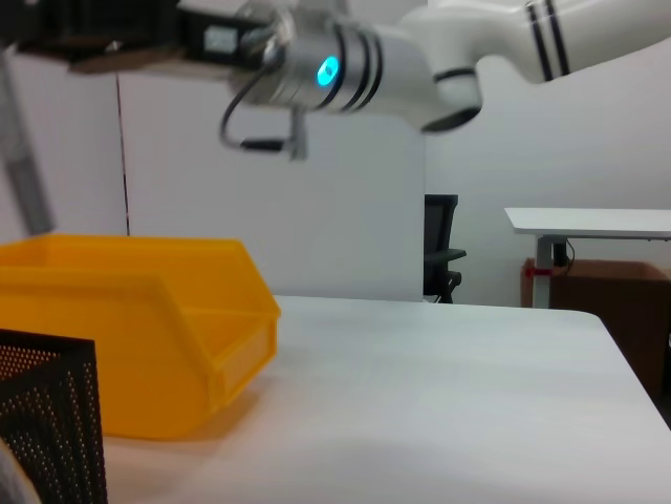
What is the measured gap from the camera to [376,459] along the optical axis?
417mm

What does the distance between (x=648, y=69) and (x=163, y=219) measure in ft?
7.637

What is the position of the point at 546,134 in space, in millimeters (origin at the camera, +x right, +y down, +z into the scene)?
(899, -495, 2650)

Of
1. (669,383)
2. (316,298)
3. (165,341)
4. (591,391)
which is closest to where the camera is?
(165,341)

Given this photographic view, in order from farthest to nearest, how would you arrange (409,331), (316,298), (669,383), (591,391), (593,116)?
(593,116) > (669,383) > (316,298) > (409,331) > (591,391)

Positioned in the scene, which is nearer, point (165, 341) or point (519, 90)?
point (165, 341)

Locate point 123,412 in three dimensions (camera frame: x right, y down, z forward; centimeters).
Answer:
(-14.1, 10.8, 44.4)

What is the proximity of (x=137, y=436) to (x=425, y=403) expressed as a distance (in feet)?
0.706

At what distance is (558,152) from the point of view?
265.4 cm

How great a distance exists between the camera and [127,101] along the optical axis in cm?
84.8

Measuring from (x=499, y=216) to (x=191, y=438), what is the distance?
96.73 inches

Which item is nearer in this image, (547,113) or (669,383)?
(669,383)

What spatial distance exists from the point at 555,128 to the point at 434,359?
2.290 meters

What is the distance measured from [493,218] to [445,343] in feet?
7.242

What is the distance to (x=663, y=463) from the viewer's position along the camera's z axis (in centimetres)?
40.7

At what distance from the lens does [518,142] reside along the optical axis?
2676 millimetres

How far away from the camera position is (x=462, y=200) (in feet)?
9.067

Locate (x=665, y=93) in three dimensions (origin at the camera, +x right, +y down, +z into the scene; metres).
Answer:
(1.325, -0.634, 2.538)

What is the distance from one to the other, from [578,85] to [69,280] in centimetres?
256.8

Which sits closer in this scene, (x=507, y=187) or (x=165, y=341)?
(x=165, y=341)

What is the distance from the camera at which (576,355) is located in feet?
1.979

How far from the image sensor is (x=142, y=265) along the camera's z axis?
1.787 feet

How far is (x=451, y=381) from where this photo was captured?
54.4cm
